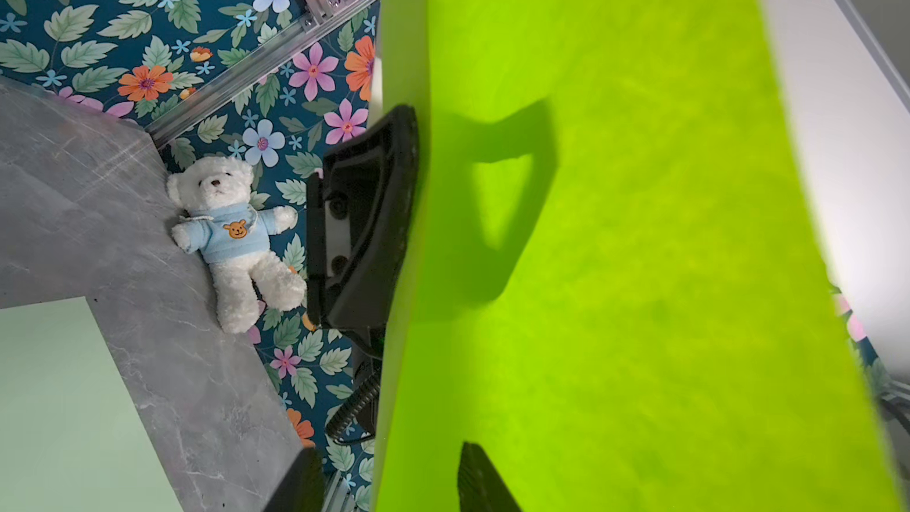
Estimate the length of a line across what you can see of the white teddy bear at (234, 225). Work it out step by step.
Real span ≈ 30.2 cm
Edge pixels: (198, 160), (282, 310)
Span in pixels = √((282 - 198)² + (310 - 160)²) = 172 px
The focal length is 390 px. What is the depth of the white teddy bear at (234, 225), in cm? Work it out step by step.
Distance = focal length · real span / span in pixels = 390 · 30.2 / 172 = 68.5 cm
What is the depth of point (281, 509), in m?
0.071
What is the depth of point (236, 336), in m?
0.696
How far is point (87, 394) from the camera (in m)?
0.416
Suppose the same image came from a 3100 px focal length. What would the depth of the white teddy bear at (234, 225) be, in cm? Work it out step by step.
Distance = focal length · real span / span in pixels = 3100 · 30.2 / 172 = 544.3 cm
